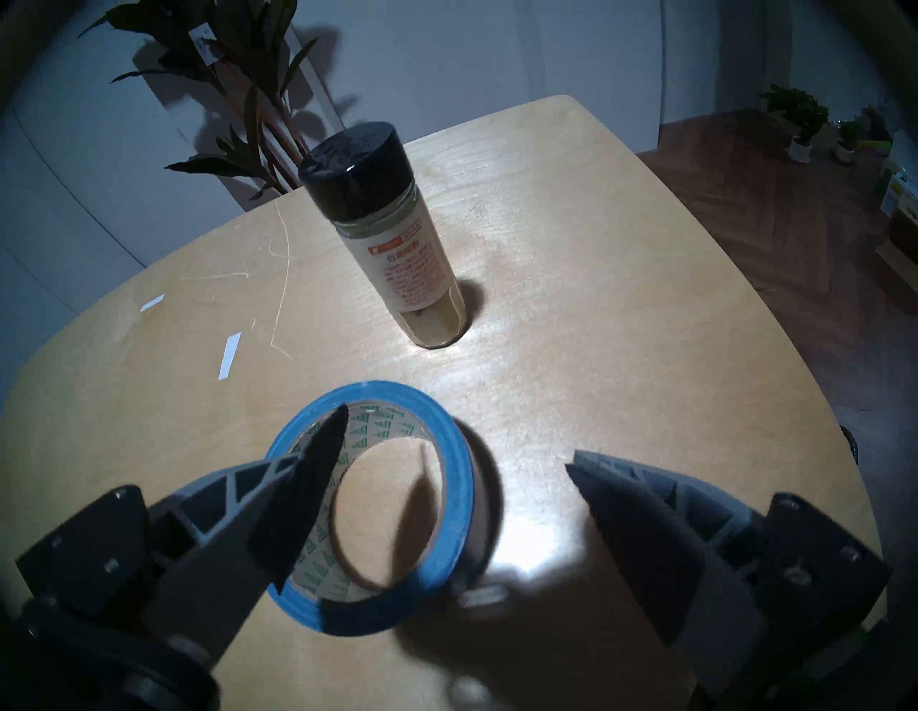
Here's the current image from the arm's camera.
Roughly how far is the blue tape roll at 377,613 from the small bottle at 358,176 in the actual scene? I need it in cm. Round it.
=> 15
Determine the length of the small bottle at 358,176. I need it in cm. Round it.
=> 12
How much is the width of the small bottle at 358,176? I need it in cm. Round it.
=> 4
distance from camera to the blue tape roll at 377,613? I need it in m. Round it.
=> 0.11
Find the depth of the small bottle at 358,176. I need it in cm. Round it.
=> 12
